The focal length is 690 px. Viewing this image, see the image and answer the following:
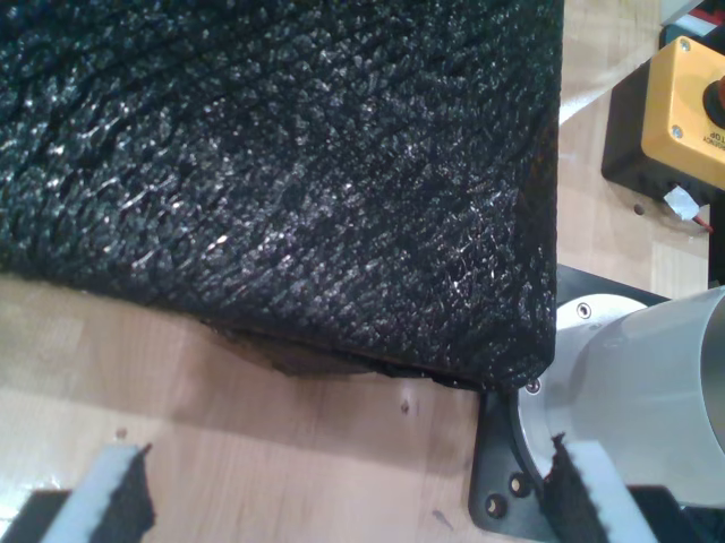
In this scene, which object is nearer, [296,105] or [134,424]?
[296,105]

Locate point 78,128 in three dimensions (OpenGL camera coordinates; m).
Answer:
(-0.094, 0.049, -0.229)

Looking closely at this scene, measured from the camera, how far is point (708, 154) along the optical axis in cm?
37.1

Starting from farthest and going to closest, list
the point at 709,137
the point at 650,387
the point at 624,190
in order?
the point at 624,190
the point at 709,137
the point at 650,387

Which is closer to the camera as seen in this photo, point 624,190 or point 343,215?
point 343,215

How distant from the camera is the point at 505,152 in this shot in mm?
288

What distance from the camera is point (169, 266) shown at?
228 mm

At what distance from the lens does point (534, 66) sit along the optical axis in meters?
0.310

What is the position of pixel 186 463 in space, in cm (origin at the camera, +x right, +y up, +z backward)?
(-7.8, -8.2, -30.6)

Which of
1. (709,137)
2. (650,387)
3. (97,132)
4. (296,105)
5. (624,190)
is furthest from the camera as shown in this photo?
(624,190)

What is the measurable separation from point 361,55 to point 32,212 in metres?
0.134

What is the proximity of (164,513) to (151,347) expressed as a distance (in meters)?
0.071

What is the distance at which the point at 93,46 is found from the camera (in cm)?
23.7

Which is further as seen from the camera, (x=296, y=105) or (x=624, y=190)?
(x=624, y=190)

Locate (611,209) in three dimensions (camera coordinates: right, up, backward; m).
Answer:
(0.149, 0.040, -0.418)

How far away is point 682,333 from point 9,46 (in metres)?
0.268

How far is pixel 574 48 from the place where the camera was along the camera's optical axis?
437 mm

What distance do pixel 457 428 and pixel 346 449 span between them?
0.198 feet

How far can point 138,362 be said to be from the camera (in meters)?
0.309

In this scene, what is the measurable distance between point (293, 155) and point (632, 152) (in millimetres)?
234

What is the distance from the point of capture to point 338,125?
0.850 ft

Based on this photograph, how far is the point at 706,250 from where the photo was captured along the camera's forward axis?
43.6cm

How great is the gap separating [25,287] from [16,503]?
0.294 feet
